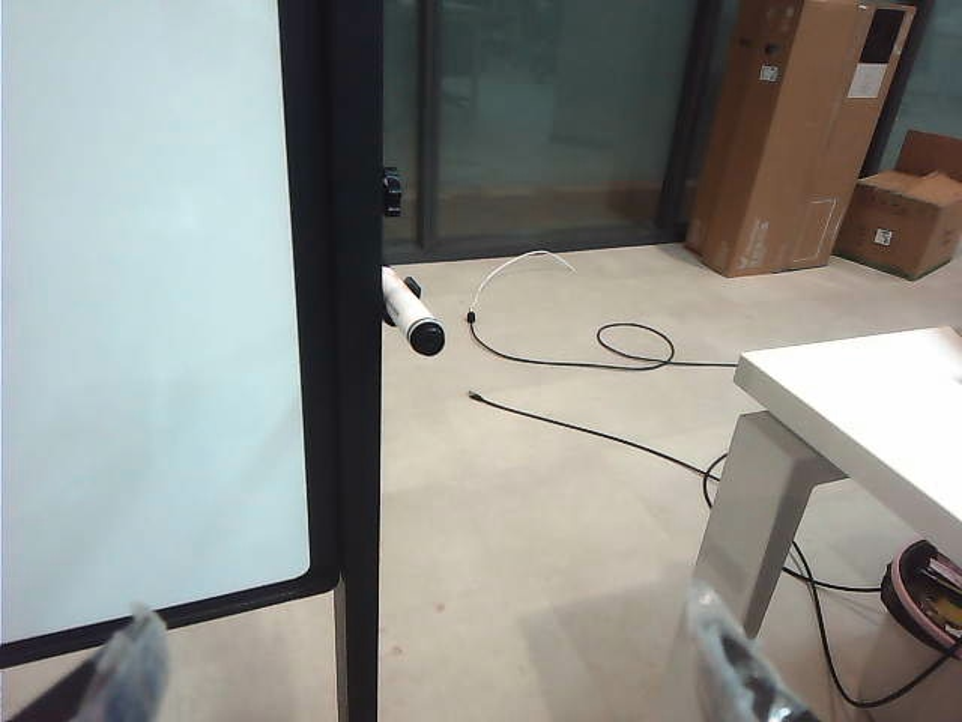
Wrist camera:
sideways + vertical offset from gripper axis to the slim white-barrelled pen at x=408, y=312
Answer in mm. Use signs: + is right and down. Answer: [-30, 55]
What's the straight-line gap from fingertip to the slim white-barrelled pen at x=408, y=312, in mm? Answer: 208
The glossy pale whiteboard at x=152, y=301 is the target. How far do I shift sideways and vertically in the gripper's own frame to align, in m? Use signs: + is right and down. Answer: [-0.136, 0.048]
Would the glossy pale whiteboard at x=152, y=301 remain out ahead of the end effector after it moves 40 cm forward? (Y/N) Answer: N
